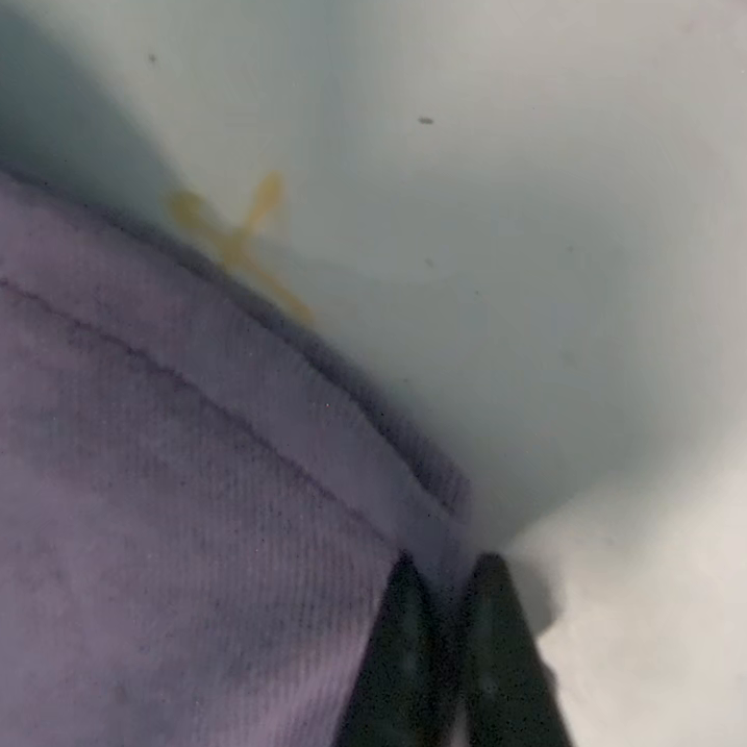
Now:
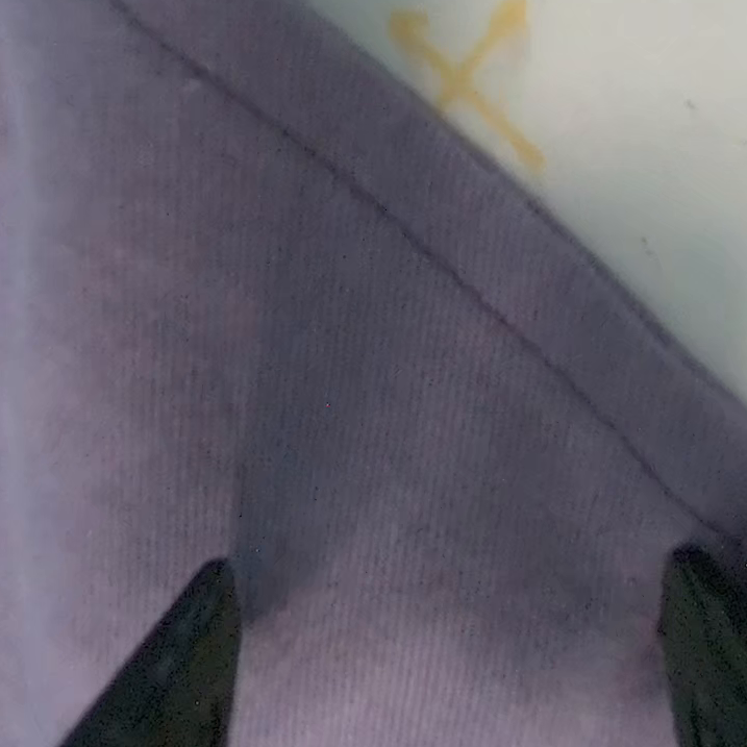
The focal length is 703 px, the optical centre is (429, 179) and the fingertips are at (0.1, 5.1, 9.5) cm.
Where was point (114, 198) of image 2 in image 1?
out of view
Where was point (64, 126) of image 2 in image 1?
out of view
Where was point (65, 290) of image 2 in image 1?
out of view
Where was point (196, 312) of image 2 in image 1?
[12, 493]
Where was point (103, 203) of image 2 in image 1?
out of view
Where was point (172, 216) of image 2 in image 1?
out of view
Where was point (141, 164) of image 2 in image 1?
out of view
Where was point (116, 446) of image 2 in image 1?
out of view
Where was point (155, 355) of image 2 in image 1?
out of view
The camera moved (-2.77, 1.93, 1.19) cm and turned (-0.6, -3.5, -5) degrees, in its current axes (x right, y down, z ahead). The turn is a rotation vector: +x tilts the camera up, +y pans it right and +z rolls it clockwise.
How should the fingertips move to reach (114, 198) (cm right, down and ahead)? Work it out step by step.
In image 1: out of view, so can't triangulate
Estimated depth ≈ 10.1 cm
Right of the camera = (x - centre x) × depth / focal length = (114 - 429) × 10.1 / 703 = -4.5 cm
Down from the camera = (y - centre y) × depth / focal length = (198 - 179) × 10.1 / 703 = 0.3 cm
Offset = (right, down, depth) - fingertips = (-4.5, 0.3, 10.1) - (0.1, 5.1, 9.5) = (-4.6, -4.8, 0.6) cm
Would the fingertips close on that exact spot? no
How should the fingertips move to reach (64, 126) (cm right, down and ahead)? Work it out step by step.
In image 1: out of view, so can't triangulate
Estimated depth ≈ 10.1 cm
Right of the camera = (x - centre x) × depth / focal length = (64 - 429) × 10.1 / 703 = -5.2 cm
Down from the camera = (y - centre y) × depth / focal length = (126 - 179) × 10.1 / 703 = -0.8 cm
Offset = (right, down, depth) - fingertips = (-5.2, -0.8, 10.1) - (0.1, 5.1, 9.5) = (-5.3, -5.9, 0.6) cm
Would the fingertips close on that exact spot? no
